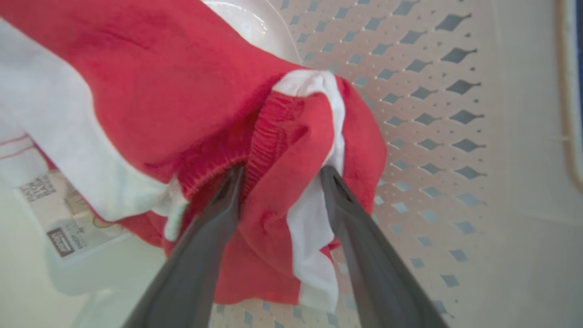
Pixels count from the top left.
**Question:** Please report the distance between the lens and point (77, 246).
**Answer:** 12.2 centimetres

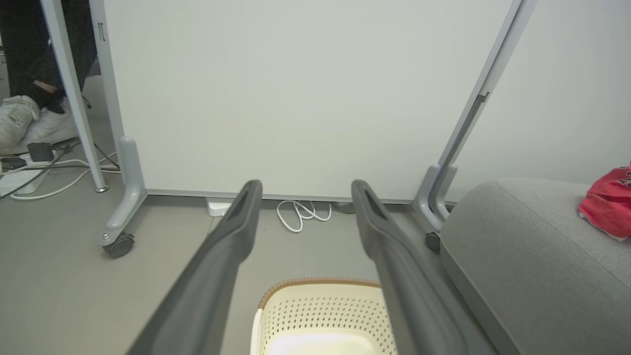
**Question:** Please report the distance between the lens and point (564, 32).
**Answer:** 64.8 centimetres

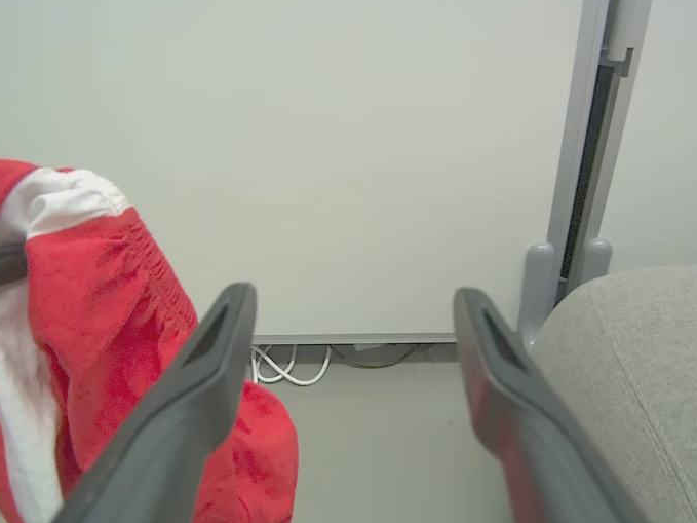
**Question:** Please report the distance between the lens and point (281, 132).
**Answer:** 65.4 centimetres

